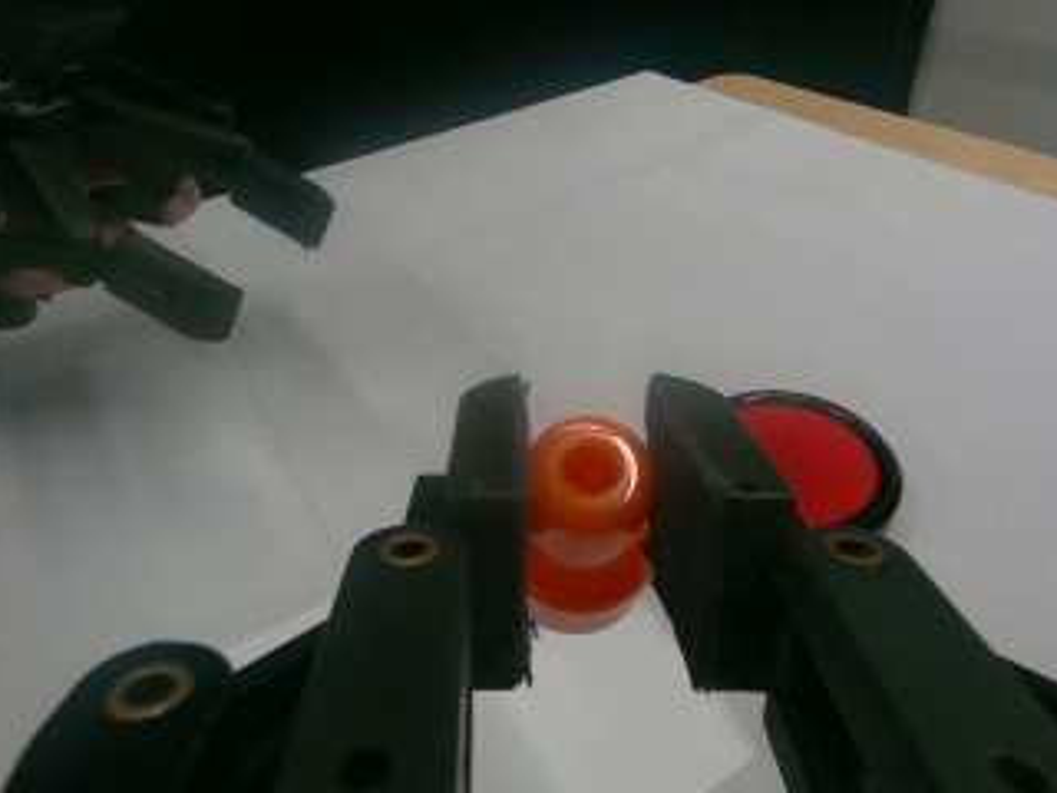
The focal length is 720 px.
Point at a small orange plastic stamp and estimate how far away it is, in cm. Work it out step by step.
Position in the image: (589, 460)
Endpoints: (587, 633), (594, 418)
Size in the image = sqrt((594 - 587)**2 + (633 - 418)**2) = 215 px
Real size ~ 3.1 cm
Distance from the camera = focal length * real size / size in the image = 720 * 3.1 / 215 = 10.4 cm
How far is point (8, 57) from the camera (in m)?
0.21
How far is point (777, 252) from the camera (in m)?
0.35
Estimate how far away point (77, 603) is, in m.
0.23
